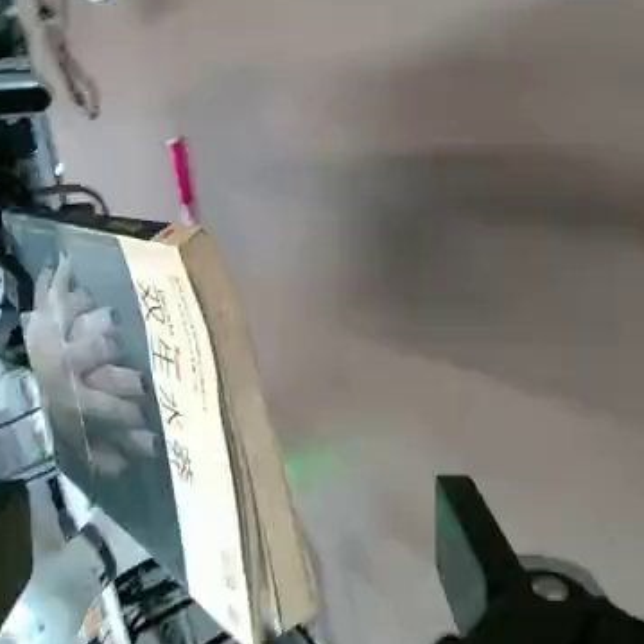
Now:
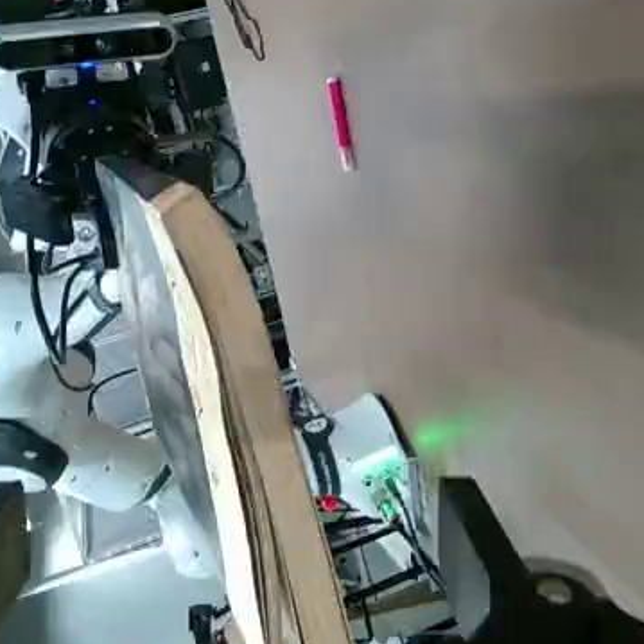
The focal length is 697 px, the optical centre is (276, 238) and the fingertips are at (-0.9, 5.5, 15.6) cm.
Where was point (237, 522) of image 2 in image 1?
[219, 515]
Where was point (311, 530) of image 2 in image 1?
[285, 517]
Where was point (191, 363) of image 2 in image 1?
[167, 375]
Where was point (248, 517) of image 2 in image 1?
[240, 507]
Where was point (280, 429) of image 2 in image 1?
[260, 424]
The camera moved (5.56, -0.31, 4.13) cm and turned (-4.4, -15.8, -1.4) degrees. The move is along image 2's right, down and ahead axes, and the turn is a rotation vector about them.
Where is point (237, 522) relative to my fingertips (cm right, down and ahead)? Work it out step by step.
Match in image 1: (219, 515)
Lens distortion: small
With the camera's turn undone = (219, 515) rotated by (4.4, 15.8, 1.4) degrees = (406, 459)
Disparity in x = 406 - 237 = 169 px
Pixels from centre = 406 - 276 = 130 px
Depth = (focal length * move right - pixels from centre * move ahead) / disparity = (697 * 5.56 - 130 * 4.13) / 169 = (3875.32 - 536.9) / 169 = 3338.42 / 169 = 19.8 cm
Right of the camera = (x - centre x) * depth / focal length = (237 - 276) * 19.8 / 697 = -1.1 cm
Down from the camera = (y - centre y) * depth / focal length = (522 - 238) * 19.8 / 697 = 8.1 cm
From the fingertips = (right, down, depth) - fingertips = (-1.1, 8.1, 19.8) - (-0.9, 5.5, 15.6) = (-0.2, 2.6, 4.2) cm
Would the fingertips close on that exact spot? no
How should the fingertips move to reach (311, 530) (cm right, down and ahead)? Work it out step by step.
Match in image 1: (285, 517)
Lens distortion: small
With the camera's turn undone = (285, 517) rotated by (4.4, 15.8, 1.4) degrees = (474, 469)
Disparity in x = 474 - 311 = 163 px
Pixels from centre = 474 - 276 = 198 px
Depth = (focal length * move right - pixels from centre * move ahead) / disparity = (697 * 5.56 - 198 * 4.13) / 163 = (3875.32 - 817.74) / 163 = 3057.58 / 163 = 18.8 cm
Right of the camera = (x - centre x) * depth / focal length = (311 - 276) * 18.8 / 697 = 0.9 cm
Down from the camera = (y - centre y) * depth / focal length = (530 - 238) * 18.8 / 697 = 7.9 cm
From the fingertips = (right, down, depth) - fingertips = (0.9, 7.9, 18.8) - (-0.9, 5.5, 15.6) = (1.8, 2.4, 3.2) cm
Would the fingertips close on that exact spot? no
